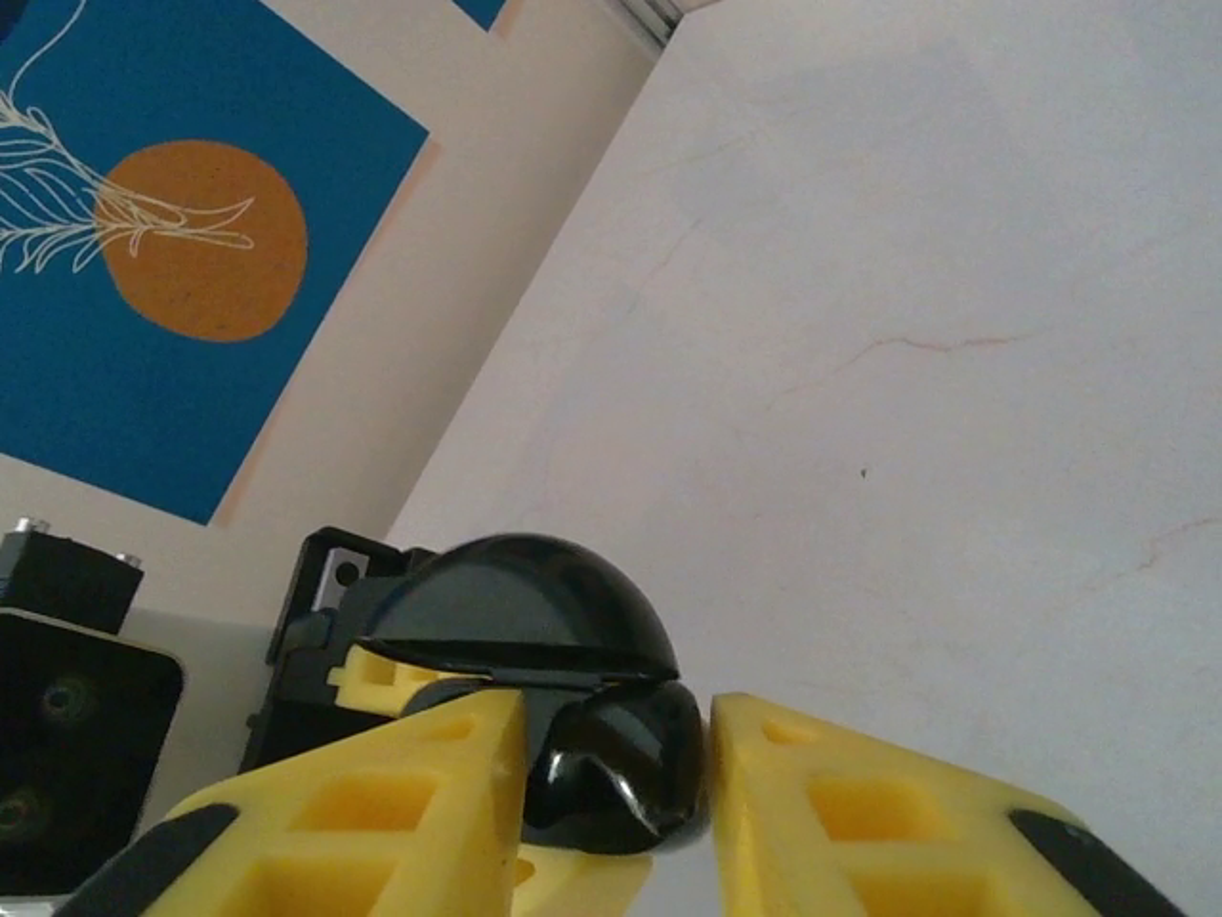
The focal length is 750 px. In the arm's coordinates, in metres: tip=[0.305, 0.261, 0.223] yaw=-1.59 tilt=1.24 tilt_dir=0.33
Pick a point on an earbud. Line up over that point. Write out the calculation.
Earbud: at (621, 767)
Spot straight below the gripper: (617, 727)
Gap right in the image ≈ 0.000 m
Gap up in the image ≈ -0.004 m
Image right, in the arm's axes = (cos(yaw), sin(yaw)) = (cos(-1.59), sin(-1.59)) = (-0.019, -1.000)
Image up, in the arm's axes = (-sin(yaw), cos(yaw)) = (1.000, -0.019)
Move = gap right × image right + gap up × image up = 0.000 × (-0.019, -1.000) + (-0.004) × (1.000, -0.019) = (-0.004, 0.000) m
Target = tip + move = (0.305, 0.261) + (-0.004, 0.000) = (0.301, 0.261) m
Length of the move = √((-0.004)² + 0.000²) = 0.004 m
Lined up before the move (within 0.02 m)? 0.004 < 0.02, so yes
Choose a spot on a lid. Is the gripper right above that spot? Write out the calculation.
Lid: at (518, 602)
Spot straight below the gripper: (617, 727)
Gap right in the image ≈ -0.002 m
Gap up in the image ≈ 0.013 m
Image right, in the arm's axes = (cos(yaw), sin(yaw)) = (cos(-1.59), sin(-1.59)) = (-0.019, -1.000)
Image up, in the arm's axes = (-sin(yaw), cos(yaw)) = (1.000, -0.019)
Move = gap right × image right + gap up × image up = -0.002 × (-0.019, -1.000) + 0.013 × (1.000, -0.019) = (0.013, 0.002) m
Target = tip + move = (0.305, 0.261) + (0.013, 0.002) = (0.318, 0.263) m
Length of the move = √(0.013² + 0.002²) = 0.013 m
Lined up (within 0.02 m)? 0.013 < 0.02, so yes
